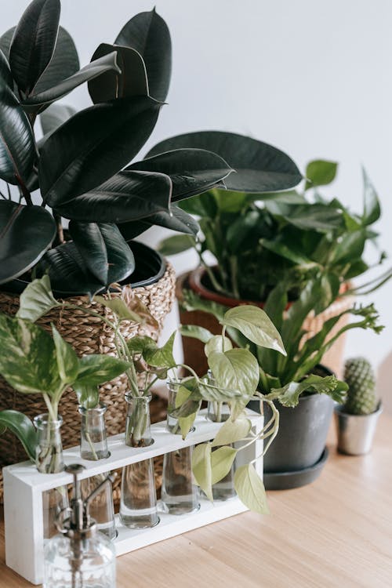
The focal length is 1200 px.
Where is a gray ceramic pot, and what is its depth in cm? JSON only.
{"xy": [356, 431], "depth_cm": 147.7}
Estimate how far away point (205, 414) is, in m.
1.297
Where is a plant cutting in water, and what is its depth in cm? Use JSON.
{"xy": [191, 386], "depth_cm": 118.9}
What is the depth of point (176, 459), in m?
1.248
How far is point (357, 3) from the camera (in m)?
1.719
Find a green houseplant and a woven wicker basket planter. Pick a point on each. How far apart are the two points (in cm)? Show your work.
Green houseplant: at (281, 246), depth ≈ 149.5 cm
Woven wicker basket planter: at (216, 329), depth ≈ 147.3 cm
Offset in the image plane ≈ 13.1 cm
Depth offset = 149.5 - 147.3 = 2.2 cm
Straight-line distance = √(offset in the image plane² + depth offset²) = √(13.1² + 2.2²) = 13.3 cm
